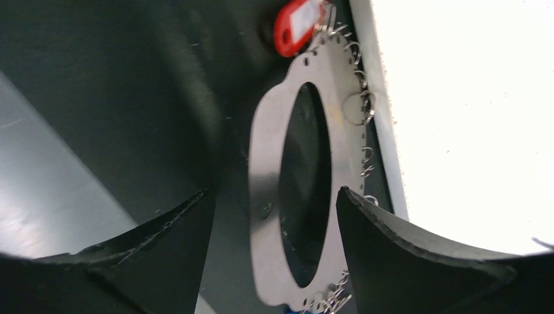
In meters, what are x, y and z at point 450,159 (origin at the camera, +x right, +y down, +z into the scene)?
(0.144, 0.000, 0.233)

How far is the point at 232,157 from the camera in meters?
0.155

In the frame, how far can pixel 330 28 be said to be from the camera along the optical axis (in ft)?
0.497

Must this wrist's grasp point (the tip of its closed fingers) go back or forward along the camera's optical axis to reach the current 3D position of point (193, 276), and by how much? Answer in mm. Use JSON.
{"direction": "back", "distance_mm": 41}

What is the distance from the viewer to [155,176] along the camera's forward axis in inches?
5.61

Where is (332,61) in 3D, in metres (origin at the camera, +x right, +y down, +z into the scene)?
(0.031, -0.055, 0.158)

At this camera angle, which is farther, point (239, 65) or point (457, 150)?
point (457, 150)

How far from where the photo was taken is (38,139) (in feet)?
0.386

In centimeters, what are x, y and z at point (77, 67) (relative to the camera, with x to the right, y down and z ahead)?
(-8.2, -3.8, 11.4)

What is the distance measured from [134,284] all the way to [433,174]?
0.233 meters

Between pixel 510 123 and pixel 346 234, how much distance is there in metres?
0.224

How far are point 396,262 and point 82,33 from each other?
0.138 meters

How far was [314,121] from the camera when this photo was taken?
0.169 meters

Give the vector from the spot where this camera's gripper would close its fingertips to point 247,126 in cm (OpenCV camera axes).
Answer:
(-1.5, -3.6, 0.3)

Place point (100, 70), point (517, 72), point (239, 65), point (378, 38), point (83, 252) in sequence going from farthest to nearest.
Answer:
point (517, 72), point (378, 38), point (239, 65), point (100, 70), point (83, 252)

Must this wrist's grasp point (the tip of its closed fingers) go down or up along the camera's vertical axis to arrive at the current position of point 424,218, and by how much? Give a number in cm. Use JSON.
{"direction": "down", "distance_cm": 3.5}

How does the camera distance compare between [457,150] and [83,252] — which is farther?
[457,150]

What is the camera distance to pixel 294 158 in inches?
6.79

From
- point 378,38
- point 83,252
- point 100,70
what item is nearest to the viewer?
point 83,252

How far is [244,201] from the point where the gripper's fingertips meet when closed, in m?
0.027

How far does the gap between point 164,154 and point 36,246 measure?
0.073m

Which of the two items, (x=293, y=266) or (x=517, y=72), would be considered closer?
(x=293, y=266)

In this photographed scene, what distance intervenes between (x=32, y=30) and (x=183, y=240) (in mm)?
97

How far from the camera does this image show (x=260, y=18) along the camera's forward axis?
13.5cm

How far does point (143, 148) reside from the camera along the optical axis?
135 millimetres

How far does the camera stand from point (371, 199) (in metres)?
0.220

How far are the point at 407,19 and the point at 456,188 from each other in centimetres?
16.3
